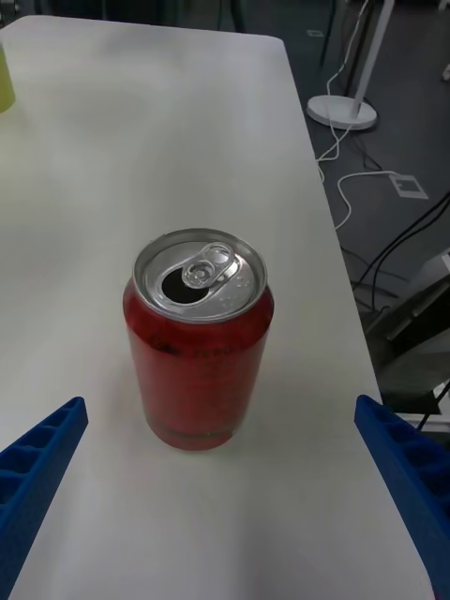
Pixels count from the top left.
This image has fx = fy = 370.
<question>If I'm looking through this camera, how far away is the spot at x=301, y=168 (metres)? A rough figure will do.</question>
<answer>0.47 m</answer>
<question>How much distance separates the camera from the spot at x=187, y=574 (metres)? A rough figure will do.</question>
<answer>0.19 m</answer>
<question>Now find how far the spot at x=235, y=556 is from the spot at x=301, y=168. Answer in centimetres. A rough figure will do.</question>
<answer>43 cm</answer>
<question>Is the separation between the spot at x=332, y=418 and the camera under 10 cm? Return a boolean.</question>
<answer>False</answer>
